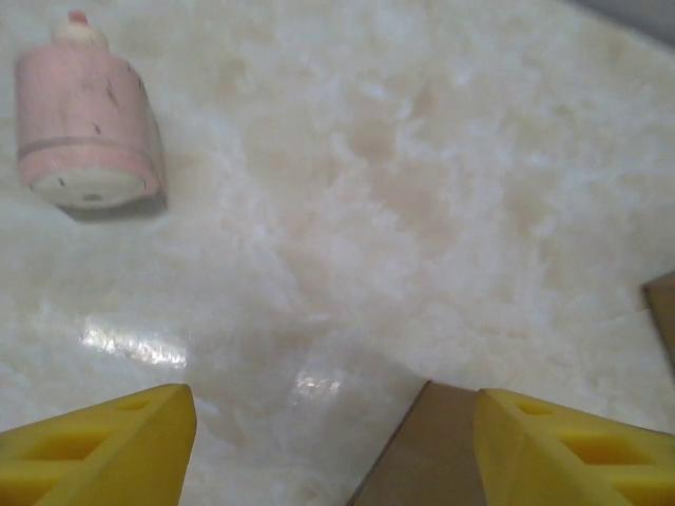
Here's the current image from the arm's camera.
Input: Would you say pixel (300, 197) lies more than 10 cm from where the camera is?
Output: Yes
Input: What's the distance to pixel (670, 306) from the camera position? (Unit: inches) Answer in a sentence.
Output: Pixel (670, 306) sits 12.6 in from the camera.
